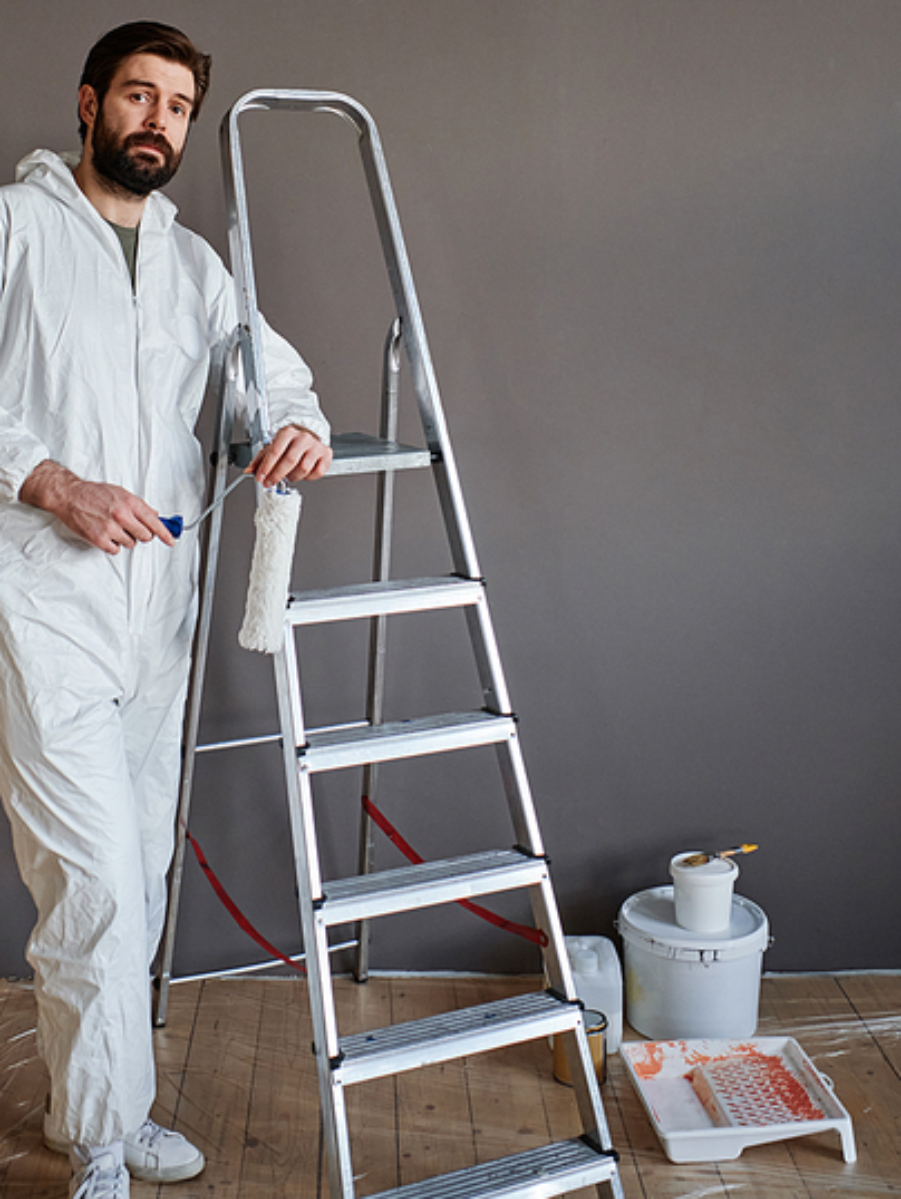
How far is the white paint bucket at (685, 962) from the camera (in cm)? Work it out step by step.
Opposite edges: (667, 885), (667, 1039)
Physical span across the line of sight ~ 28.6 cm
Apparent span = 1039 - 885 = 154 px
Focal length ~ 1240 px
Distance = focal length * physical span / apparent span = 1240 * 28.6 / 154 = 230.3 cm
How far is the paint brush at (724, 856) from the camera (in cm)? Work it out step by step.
Opposite edges: (681, 861), (758, 848)
Physical span across the line of sight ~ 14.9 cm
Apparent span = sqrt((758 - 681)**2 + (861 - 848)**2) = 78 px
Distance = focal length * physical span / apparent span = 1240 * 14.9 / 78 = 236.9 cm
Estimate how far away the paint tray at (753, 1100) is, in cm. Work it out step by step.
Opposite edges: (641, 1103), (841, 1101)
Physical span across the line of sight ~ 33.5 cm
Apparent span = sqrt((841 - 641)**2 + (1103 - 1101)**2) = 200 px
Distance = focal length * physical span / apparent span = 1240 * 33.5 / 200 = 207.7 cm
